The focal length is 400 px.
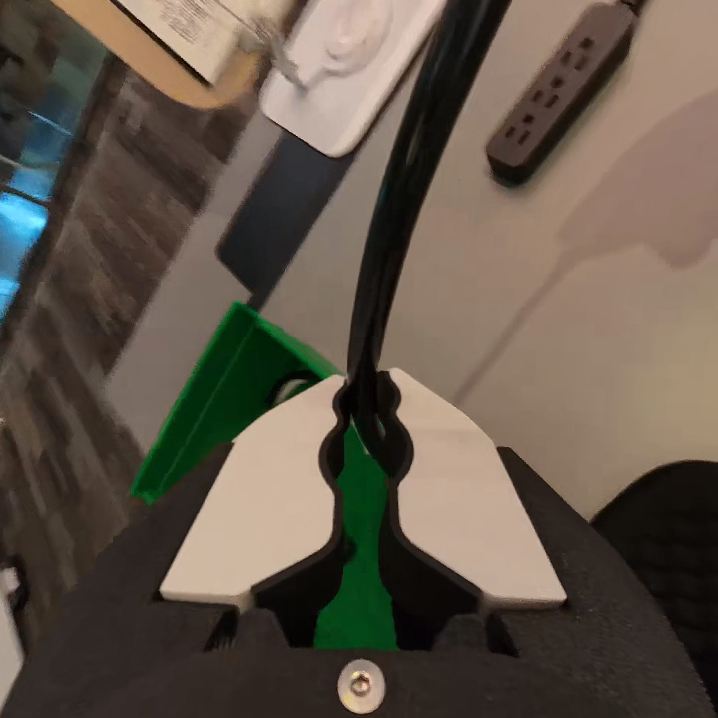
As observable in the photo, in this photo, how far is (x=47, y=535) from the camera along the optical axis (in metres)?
2.081

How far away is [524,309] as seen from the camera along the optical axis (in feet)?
1.043

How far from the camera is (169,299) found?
0.561 metres

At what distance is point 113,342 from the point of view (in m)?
2.016

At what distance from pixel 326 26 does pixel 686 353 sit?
1.588 feet

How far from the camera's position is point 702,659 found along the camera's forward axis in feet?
0.672

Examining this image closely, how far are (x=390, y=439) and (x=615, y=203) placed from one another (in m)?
0.297

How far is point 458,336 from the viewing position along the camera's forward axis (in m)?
0.341

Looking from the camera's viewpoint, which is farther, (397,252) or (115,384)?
(115,384)

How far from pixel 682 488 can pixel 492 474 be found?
0.228 m

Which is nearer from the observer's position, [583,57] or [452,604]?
[452,604]

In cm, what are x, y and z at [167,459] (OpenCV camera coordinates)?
(-18.1, 9.7, 37.5)

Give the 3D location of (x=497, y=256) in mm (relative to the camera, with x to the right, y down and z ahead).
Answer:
(114, -82, 338)

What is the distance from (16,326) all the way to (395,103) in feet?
10.426

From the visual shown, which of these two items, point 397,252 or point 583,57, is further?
point 583,57

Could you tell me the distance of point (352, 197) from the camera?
1.405 ft

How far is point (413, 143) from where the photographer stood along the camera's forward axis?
3.33 inches
